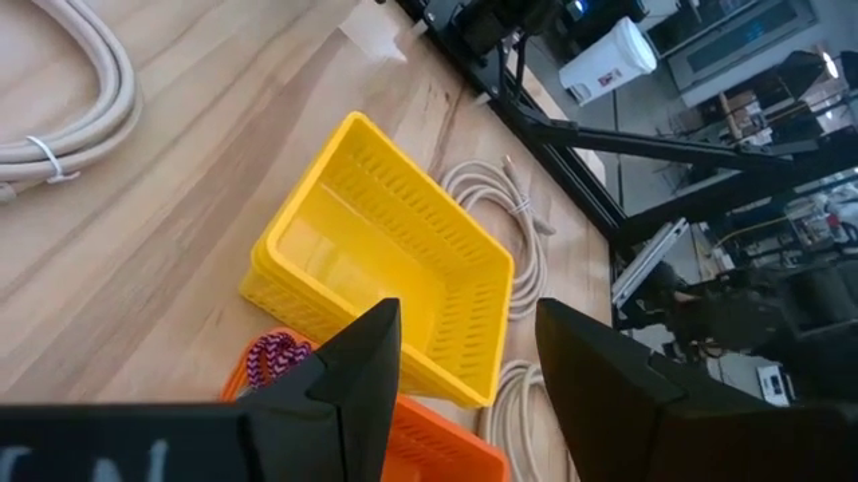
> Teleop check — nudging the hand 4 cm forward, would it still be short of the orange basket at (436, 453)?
yes
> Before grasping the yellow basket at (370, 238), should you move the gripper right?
no
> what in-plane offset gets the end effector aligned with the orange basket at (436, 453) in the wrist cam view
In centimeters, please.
left: 0.8; down: 13.2
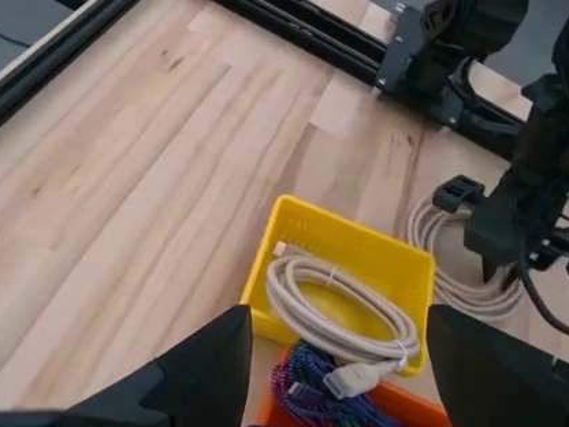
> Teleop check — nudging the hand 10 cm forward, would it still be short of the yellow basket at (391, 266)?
yes
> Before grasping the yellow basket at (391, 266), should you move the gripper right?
yes
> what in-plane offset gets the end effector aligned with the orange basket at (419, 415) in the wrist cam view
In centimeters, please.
right: 7.8; down: 18.0
